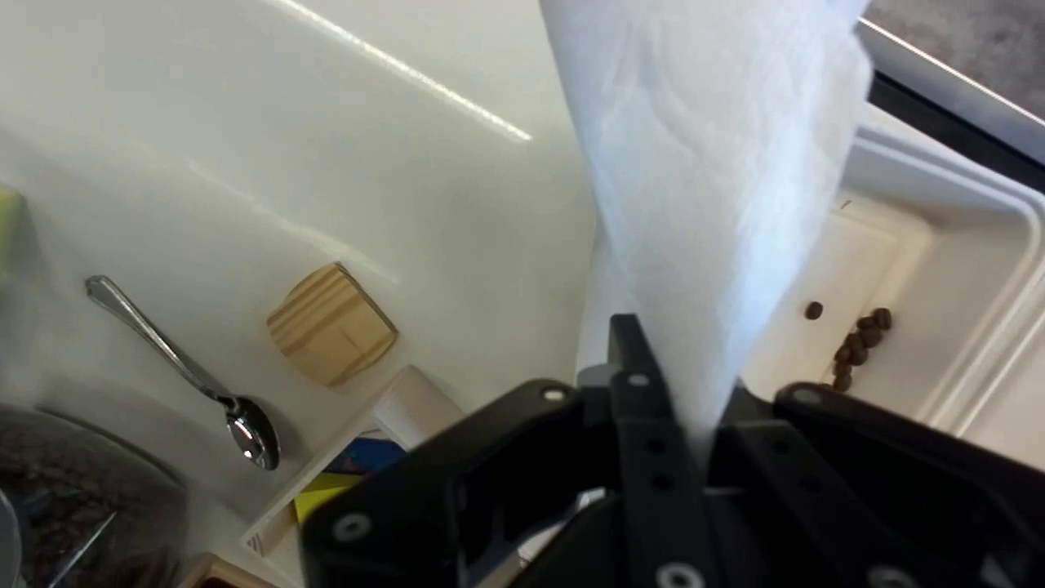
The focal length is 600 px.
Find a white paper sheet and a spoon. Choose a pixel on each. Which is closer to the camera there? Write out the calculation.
White paper sheet: pixel (709, 187), depth ≈ 14.8 cm
Spoon: pixel (184, 367), depth ≈ 39.4 cm
Depths: 14.8 < 39.4
Answer: white paper sheet
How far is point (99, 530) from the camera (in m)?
0.34
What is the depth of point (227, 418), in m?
0.40
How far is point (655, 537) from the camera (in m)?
0.07
